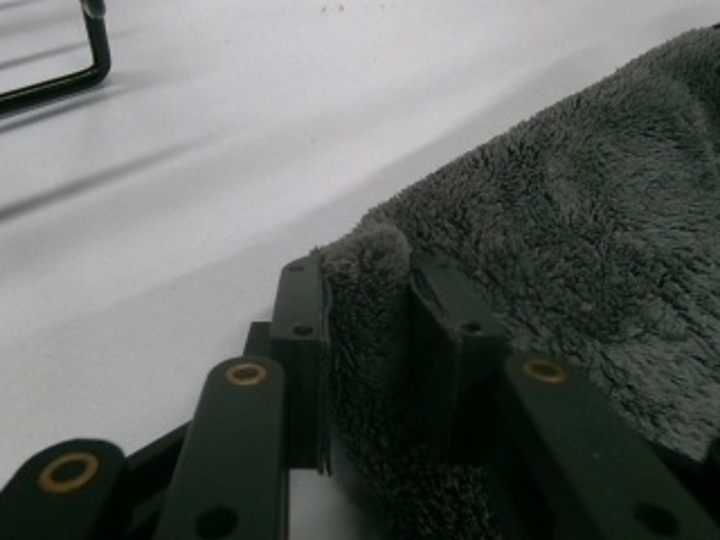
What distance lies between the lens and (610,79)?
125mm

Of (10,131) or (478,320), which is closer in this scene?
(478,320)

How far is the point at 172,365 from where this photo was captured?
0.329ft

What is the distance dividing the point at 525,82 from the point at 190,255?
124mm

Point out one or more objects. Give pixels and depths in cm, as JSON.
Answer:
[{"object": "towel", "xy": [376, 338], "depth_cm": 9.0}]

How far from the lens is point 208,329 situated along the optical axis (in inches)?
4.15

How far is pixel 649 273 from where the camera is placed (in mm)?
112

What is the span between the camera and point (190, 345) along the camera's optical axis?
10.3 centimetres

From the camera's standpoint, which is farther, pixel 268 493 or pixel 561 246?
pixel 561 246

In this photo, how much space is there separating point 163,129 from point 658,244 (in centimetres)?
12.0

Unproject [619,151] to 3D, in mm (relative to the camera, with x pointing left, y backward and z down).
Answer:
(-61, -121, -28)

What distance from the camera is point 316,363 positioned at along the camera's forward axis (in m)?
0.071

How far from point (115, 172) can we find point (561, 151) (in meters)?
0.105

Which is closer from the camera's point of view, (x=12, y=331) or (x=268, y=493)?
(x=268, y=493)

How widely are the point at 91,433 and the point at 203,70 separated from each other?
0.096 m

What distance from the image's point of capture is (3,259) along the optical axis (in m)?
0.097

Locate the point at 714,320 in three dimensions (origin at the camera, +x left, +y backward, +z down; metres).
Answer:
(-0.075, -0.111, 0.011)

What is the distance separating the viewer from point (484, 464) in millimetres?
78
